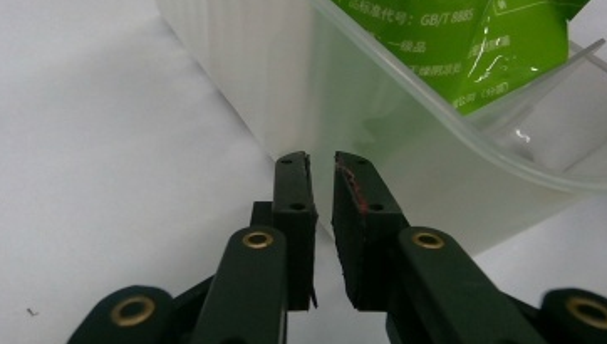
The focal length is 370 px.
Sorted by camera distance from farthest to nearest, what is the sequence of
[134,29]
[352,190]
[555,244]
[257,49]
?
[134,29] → [555,244] → [257,49] → [352,190]

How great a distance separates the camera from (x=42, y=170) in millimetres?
149

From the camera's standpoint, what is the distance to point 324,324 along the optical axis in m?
0.135

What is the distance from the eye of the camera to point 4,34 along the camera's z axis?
189 millimetres

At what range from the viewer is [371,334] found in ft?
0.446

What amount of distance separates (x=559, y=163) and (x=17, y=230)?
0.801 ft

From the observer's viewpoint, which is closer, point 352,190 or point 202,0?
point 352,190

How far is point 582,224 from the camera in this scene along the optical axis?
182mm

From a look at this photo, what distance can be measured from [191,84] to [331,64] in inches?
4.63

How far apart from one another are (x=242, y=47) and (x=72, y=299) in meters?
0.110

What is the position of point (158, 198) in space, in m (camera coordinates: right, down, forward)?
(-0.061, 0.011, 0.151)

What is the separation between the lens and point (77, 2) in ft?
0.701

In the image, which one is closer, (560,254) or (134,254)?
(134,254)

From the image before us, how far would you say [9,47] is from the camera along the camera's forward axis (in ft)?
0.606

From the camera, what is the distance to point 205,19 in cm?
15.5

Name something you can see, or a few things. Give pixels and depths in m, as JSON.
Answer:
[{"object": "container wall", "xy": [282, 62], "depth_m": 0.118}]

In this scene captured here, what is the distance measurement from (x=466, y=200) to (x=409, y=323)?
0.093 feet

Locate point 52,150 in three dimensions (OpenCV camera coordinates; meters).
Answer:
(-0.112, -0.010, 0.156)
